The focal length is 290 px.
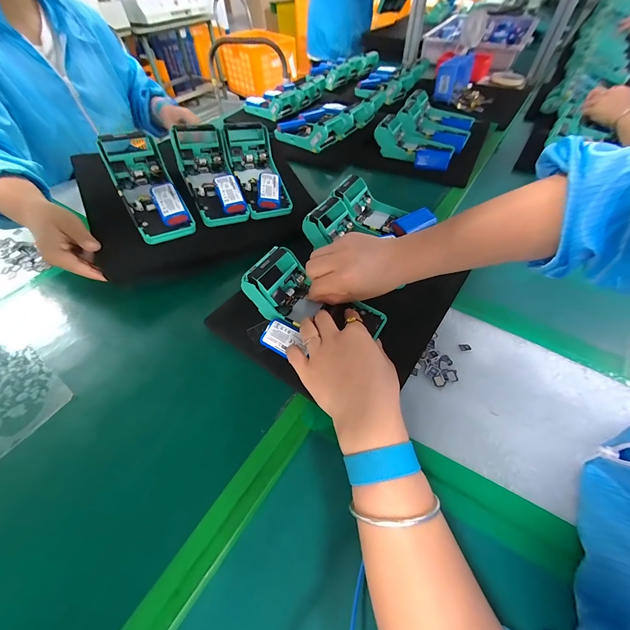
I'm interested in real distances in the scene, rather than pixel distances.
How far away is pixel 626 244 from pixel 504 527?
0.27 metres

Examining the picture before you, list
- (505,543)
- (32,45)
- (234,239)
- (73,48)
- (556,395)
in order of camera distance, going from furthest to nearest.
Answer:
(73,48) → (32,45) → (234,239) → (556,395) → (505,543)

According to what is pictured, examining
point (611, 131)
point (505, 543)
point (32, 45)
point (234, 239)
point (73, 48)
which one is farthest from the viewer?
point (611, 131)

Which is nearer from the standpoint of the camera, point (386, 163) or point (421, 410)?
point (421, 410)

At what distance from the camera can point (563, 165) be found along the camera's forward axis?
25.7 centimetres

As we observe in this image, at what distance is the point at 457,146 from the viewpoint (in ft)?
2.13

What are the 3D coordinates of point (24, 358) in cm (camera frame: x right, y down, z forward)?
(-36.1, 5.5, 35.6)

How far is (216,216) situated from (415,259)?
0.30 m

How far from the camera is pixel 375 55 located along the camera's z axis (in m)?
1.12

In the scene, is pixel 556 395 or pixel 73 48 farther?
pixel 73 48

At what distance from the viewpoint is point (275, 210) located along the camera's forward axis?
1.551ft

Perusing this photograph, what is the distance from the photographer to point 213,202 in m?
0.45

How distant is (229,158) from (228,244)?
0.15 m

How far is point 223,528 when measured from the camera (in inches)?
9.83

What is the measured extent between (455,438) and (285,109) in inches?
38.88

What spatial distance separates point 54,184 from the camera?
2.096 feet

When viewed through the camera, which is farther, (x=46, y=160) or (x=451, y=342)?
(x=46, y=160)

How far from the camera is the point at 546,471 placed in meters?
0.27

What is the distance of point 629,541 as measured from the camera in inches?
7.62

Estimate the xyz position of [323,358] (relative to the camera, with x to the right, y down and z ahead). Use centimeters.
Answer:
(0.7, 4.1, 26.6)

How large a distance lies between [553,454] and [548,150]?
0.972ft

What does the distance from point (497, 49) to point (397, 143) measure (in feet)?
3.10

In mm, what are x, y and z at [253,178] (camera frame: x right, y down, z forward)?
(-102, -227, 476)
